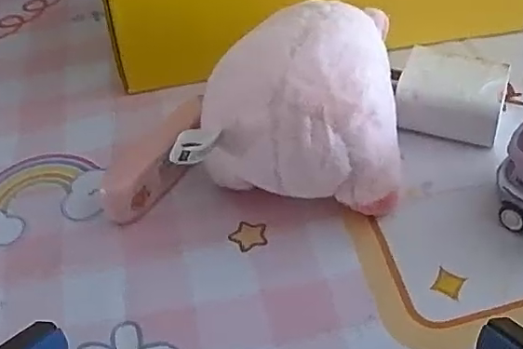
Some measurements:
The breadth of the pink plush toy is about 7.3 centimeters.
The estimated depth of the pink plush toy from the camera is 24.9 centimeters.
